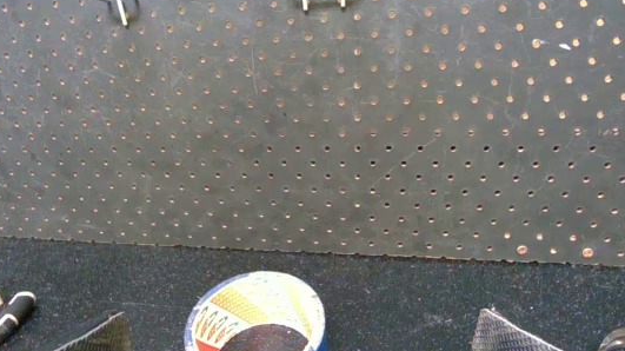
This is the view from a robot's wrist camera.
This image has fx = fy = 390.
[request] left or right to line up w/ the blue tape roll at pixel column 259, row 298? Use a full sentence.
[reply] To grasp the blue tape roll at pixel column 259, row 298, the jaws have to slide left.
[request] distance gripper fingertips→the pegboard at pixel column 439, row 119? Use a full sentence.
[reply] From the end effector fingertips to the pegboard at pixel column 439, row 119 it is 25.6 cm.
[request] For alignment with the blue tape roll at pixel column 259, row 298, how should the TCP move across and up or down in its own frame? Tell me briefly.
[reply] You'd move 3.3 cm left and 11.9 cm down.
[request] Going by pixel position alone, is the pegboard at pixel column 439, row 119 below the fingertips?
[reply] No.
